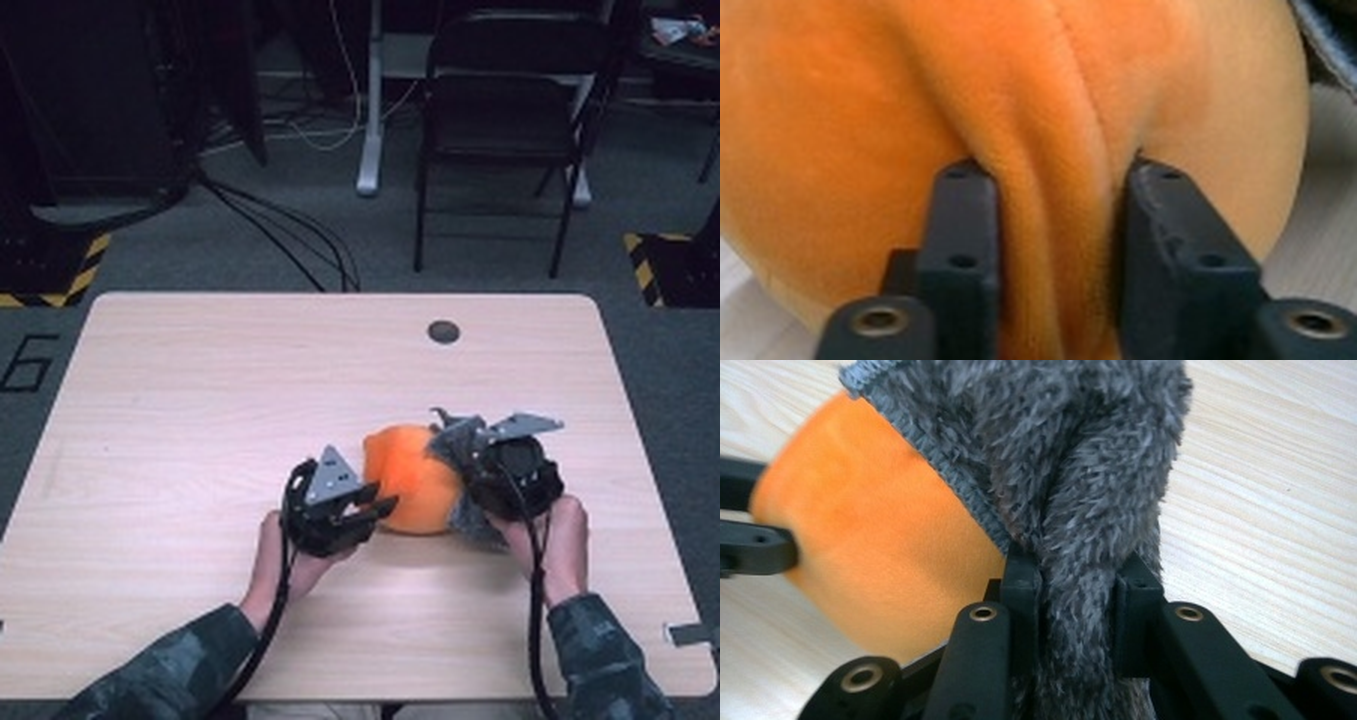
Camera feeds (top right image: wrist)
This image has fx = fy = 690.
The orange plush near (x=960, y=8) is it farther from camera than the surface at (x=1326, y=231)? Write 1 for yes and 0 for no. 0
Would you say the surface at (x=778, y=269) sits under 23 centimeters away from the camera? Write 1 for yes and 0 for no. 1
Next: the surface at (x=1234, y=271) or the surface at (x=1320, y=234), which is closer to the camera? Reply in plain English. The surface at (x=1234, y=271) is the nearer one.
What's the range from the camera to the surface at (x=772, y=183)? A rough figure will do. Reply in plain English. The surface at (x=772, y=183) sits about 10 centimeters away.
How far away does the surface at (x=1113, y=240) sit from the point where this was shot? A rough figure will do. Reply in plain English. Somewhere near 10 centimeters.
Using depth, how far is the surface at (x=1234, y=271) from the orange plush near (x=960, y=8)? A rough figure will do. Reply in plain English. Roughly 5 centimeters in a straight line.
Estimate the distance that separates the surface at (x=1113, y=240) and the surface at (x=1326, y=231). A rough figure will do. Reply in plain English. Roughly 13 centimeters in a straight line.
